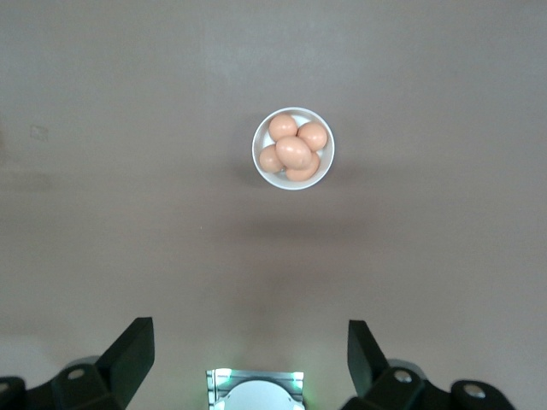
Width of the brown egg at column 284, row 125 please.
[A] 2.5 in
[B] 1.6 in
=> [B] 1.6 in
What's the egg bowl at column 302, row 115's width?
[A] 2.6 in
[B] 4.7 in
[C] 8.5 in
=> [B] 4.7 in
